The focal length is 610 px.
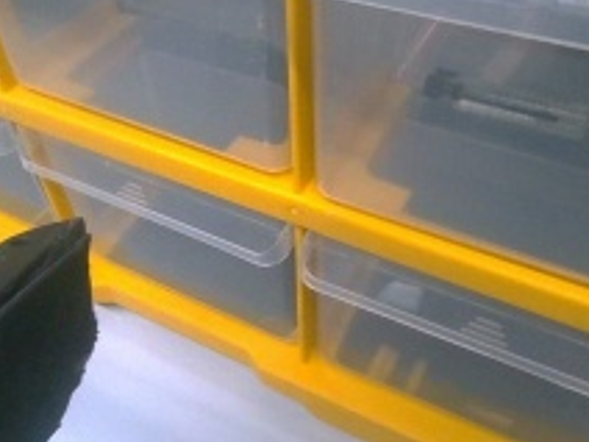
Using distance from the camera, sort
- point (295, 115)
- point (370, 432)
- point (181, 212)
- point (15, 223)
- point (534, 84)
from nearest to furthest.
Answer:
1. point (534, 84)
2. point (295, 115)
3. point (181, 212)
4. point (370, 432)
5. point (15, 223)

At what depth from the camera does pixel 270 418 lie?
0.840ft

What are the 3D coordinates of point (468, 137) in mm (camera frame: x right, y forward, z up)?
(39, 138, 19)

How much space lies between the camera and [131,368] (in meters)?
0.275

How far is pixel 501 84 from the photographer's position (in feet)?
0.412

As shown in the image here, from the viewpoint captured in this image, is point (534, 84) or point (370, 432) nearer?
point (534, 84)

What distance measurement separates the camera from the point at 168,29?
0.163 metres

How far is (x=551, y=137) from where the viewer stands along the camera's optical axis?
5.04 inches

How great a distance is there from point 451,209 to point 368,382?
0.107 metres

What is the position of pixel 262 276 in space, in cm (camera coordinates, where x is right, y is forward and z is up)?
(-1.2, 22.4, -2.1)

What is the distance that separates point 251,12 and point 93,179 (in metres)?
0.103

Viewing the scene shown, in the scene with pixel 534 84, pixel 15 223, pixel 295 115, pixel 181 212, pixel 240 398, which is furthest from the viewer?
pixel 15 223

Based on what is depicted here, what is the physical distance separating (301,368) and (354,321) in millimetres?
42

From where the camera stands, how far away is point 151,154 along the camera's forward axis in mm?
197

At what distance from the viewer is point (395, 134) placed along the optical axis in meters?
0.148

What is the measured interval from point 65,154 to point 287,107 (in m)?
0.102

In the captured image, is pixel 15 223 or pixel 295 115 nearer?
pixel 295 115

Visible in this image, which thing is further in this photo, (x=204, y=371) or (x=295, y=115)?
(x=204, y=371)

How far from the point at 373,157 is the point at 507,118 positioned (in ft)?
0.119

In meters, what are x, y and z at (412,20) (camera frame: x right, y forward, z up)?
(0.024, 0.126, 0.042)

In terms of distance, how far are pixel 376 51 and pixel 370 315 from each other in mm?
102

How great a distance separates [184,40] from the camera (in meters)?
0.162

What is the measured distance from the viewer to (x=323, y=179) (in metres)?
0.170
